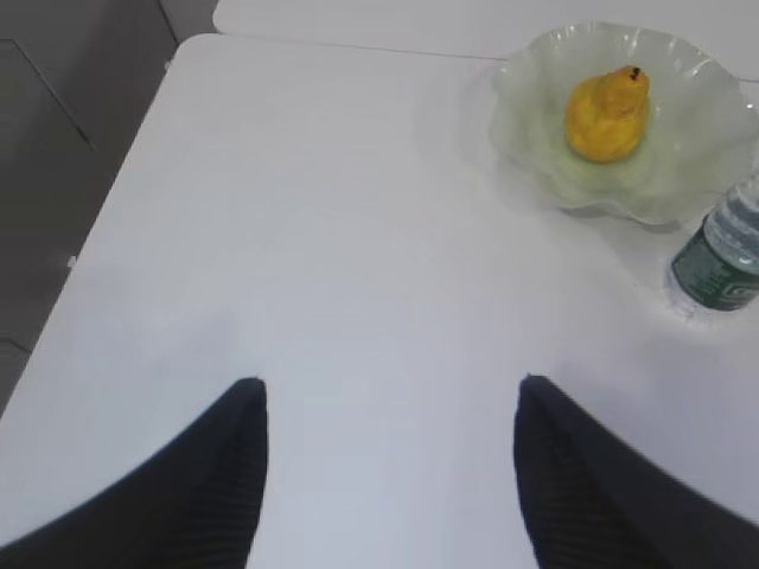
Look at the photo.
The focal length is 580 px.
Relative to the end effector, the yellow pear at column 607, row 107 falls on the right.
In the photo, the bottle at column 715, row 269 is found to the right of the gripper.
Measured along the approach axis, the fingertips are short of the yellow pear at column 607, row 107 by 38.4cm.
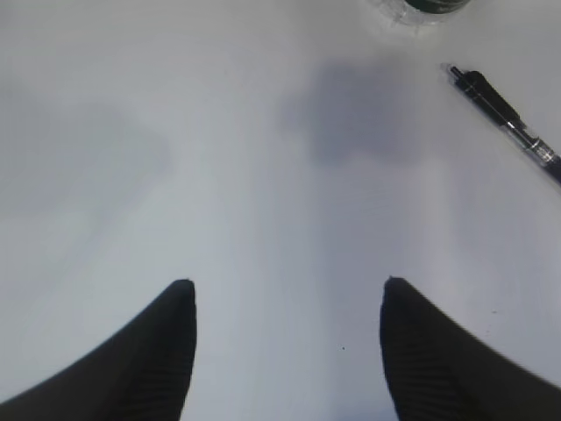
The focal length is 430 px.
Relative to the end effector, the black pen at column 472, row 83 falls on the right.
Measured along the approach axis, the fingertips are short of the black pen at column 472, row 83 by 19.4cm.
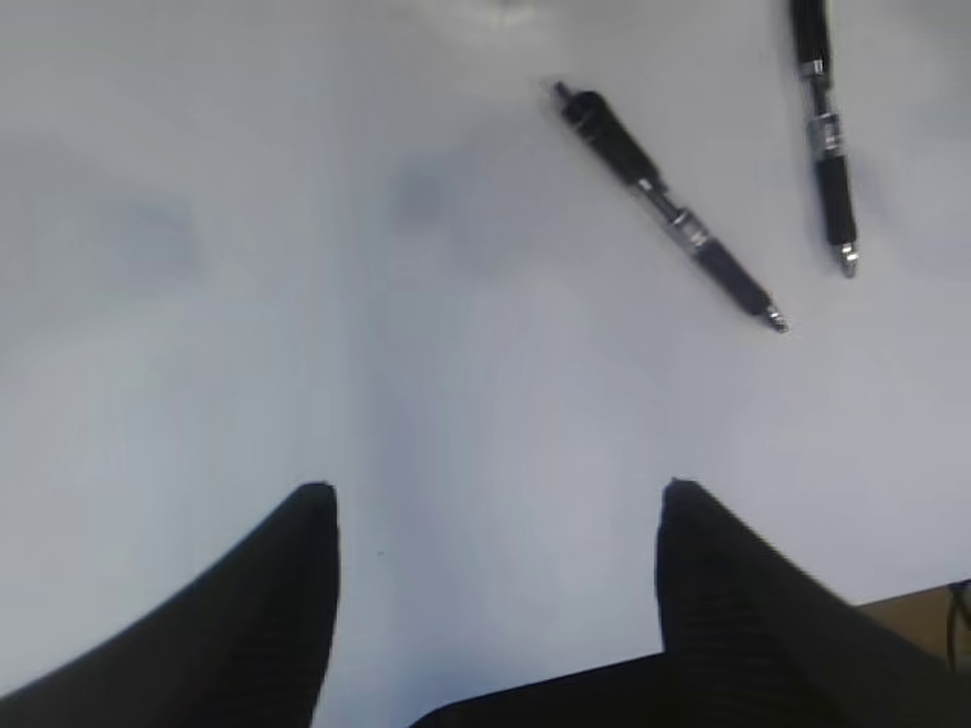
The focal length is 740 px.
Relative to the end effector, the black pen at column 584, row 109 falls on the right.
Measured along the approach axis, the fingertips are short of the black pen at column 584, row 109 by 21.0cm.
